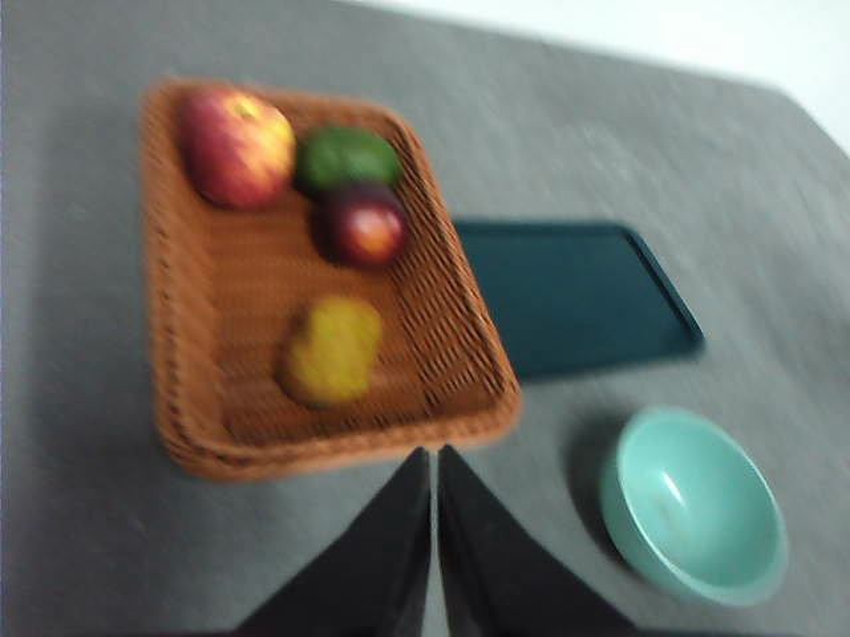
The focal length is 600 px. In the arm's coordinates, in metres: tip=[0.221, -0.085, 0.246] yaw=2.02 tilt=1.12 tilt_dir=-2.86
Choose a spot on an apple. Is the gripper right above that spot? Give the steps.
Apple: at (238, 146)
Where the gripper would land: below the image
Gap right in the image ≈ -0.087 m
Gap up in the image ≈ 0.276 m
Image right, in the arm's axes = (cos(yaw), sin(yaw)) = (cos(2.02), sin(2.02)) = (-0.434, 0.901)
Image up, in the arm's axes = (-sin(yaw), cos(yaw)) = (-0.901, -0.434)
Move = gap right × image right + gap up × image up = -0.087 × (-0.434, 0.901) + 0.276 × (-0.901, -0.434) = (-0.211, -0.198) m
Target = tip + move = (0.221, -0.085) + (-0.211, -0.198) = (0.010, -0.283) m
Distance to move = √((-0.211)² + (-0.198)²) = 0.289 m
Lined up (within 0.02 m)? 0.289 ≥ 0.02, so no
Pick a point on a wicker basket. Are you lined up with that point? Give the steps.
Wicker basket: at (199, 400)
Where the gripper would land: below the image
Gap right in the image ≈ -0.068 m
Gap up in the image ≈ 0.116 m
Image right, in the arm's axes = (cos(yaw), sin(yaw)) = (cos(2.02), sin(2.02)) = (-0.434, 0.901)
Image up, in the arm's axes = (-sin(yaw), cos(yaw)) = (-0.901, -0.434)
Move = gap right × image right + gap up × image up = -0.068 × (-0.434, 0.901) + 0.116 × (-0.901, -0.434) = (-0.075, -0.112) m
Target = tip + move = (0.221, -0.085) + (-0.075, -0.112) = (0.146, -0.197) m
Distance to move = √((-0.075)² + (-0.112)²) = 0.135 m
Lined up (within 0.02 m)? 0.135 ≥ 0.02, so no
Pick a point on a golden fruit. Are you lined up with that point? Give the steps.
Golden fruit: at (328, 349)
Where the gripper would land: below the image
Gap right in the image ≈ -0.010 m
Gap up in the image ≈ 0.151 m
Image right, in the arm's axes = (cos(yaw), sin(yaw)) = (cos(2.02), sin(2.02)) = (-0.434, 0.901)
Image up, in the arm's axes = (-sin(yaw), cos(yaw)) = (-0.901, -0.434)
Move = gap right × image right + gap up × image up = -0.010 × (-0.434, 0.901) + 0.151 × (-0.901, -0.434) = (-0.132, -0.075) m
Target = tip + move = (0.221, -0.085) + (-0.132, -0.075) = (0.089, -0.160) m
Distance to move = √((-0.132)² + (-0.075)²) = 0.152 m
Lined up (within 0.02 m)? 0.152 ≥ 0.02, so no
